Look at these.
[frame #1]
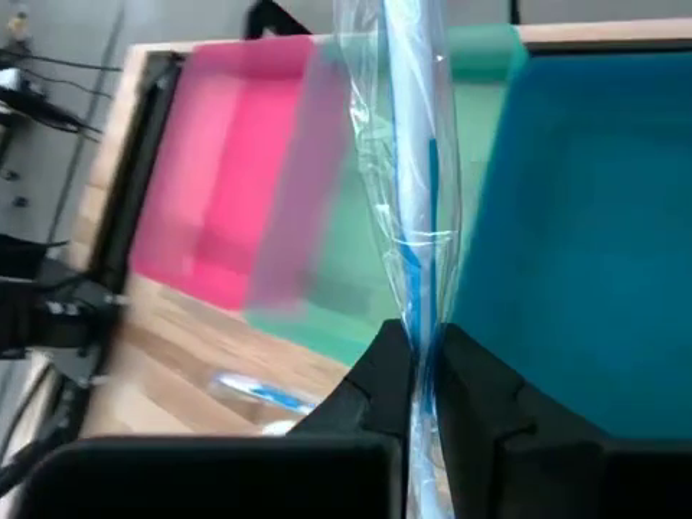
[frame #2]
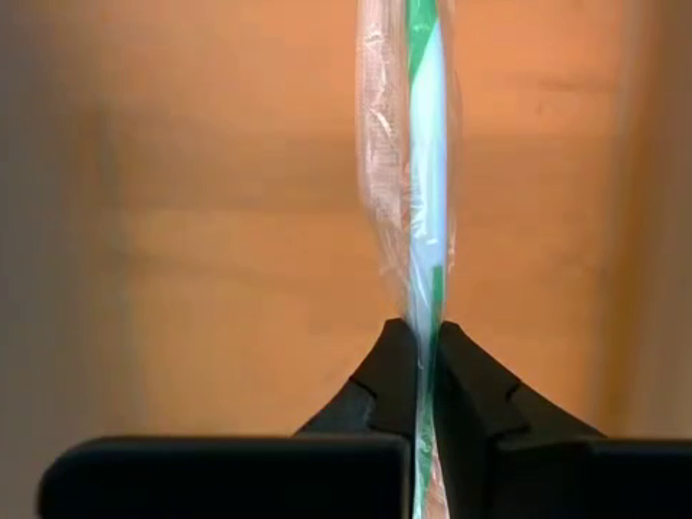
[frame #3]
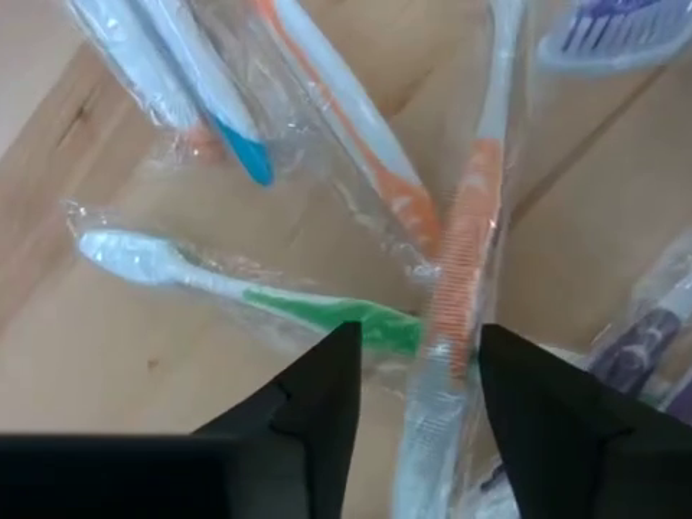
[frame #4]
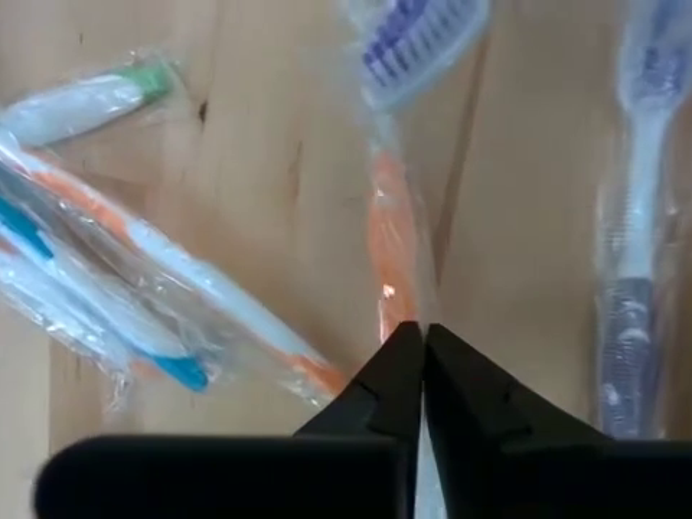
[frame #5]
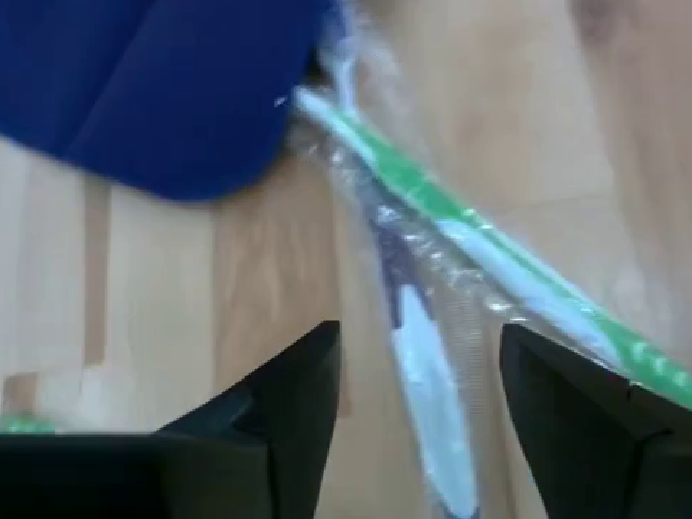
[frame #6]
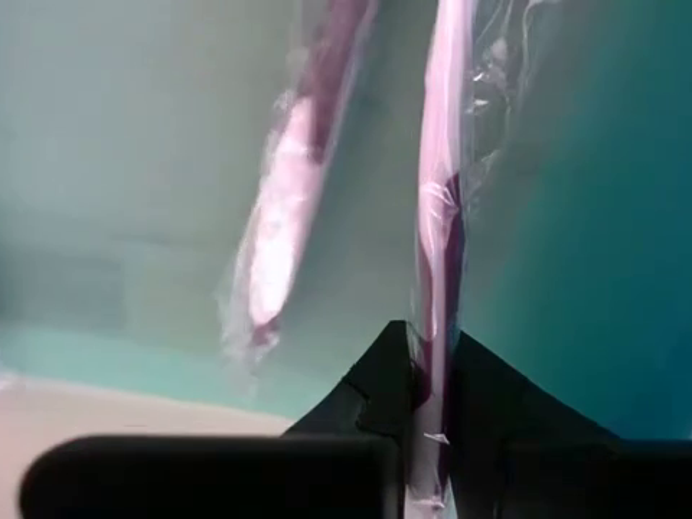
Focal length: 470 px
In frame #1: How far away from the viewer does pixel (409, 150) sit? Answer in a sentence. Measured from the camera, pixel (409, 150) is 95 mm away.
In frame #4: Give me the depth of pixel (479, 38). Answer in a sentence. Pixel (479, 38) appears at a camera distance of 108 mm.
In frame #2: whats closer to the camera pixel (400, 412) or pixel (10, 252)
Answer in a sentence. Between pixel (10, 252) and pixel (400, 412), the nearer to the camera turns out to be pixel (400, 412).
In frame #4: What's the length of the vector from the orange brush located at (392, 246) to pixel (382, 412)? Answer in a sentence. Measured point to point, the orange brush located at (392, 246) and pixel (382, 412) are 64 mm apart.
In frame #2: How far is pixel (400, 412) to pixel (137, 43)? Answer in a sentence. The vector from pixel (400, 412) to pixel (137, 43) has a length of 140 mm.
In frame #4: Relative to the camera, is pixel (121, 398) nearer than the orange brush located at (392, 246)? nope
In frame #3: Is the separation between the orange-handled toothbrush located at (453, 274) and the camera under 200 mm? yep
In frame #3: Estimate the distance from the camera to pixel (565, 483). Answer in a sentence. The z-distance from the camera to pixel (565, 483) is 66 mm.
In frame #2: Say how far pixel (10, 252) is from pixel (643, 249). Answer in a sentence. From pixel (10, 252) to pixel (643, 249) it is 213 mm.
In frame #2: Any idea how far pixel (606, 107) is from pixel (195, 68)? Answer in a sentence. Measured point to point, pixel (606, 107) and pixel (195, 68) are 133 mm apart.
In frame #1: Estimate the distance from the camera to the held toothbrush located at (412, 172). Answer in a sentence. The held toothbrush located at (412, 172) has a depth from the camera of 95 mm.
